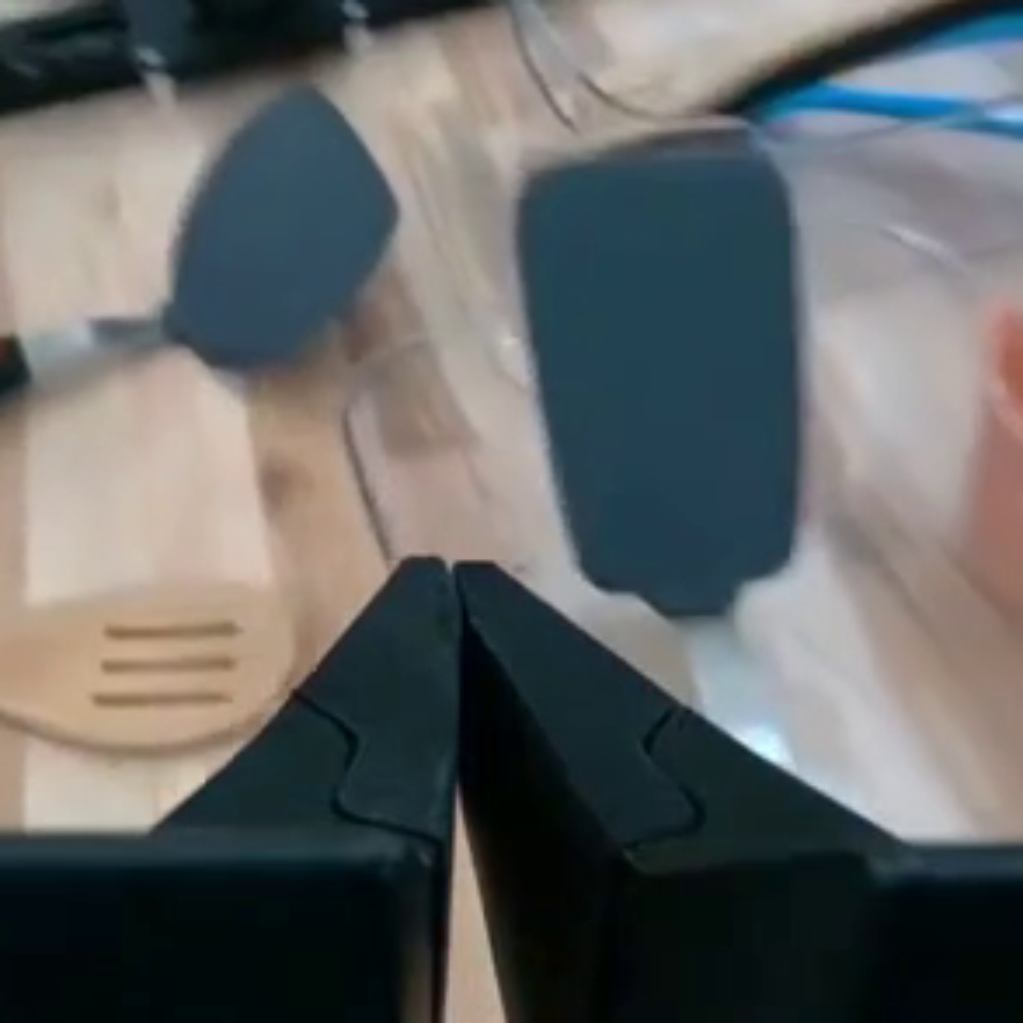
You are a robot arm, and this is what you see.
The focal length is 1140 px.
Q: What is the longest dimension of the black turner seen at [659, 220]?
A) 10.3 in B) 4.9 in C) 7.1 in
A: B)
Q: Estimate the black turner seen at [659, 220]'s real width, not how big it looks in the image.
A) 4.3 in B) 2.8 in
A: B)
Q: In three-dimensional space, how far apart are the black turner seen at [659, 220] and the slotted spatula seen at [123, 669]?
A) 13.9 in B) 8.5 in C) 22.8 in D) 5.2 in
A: B)
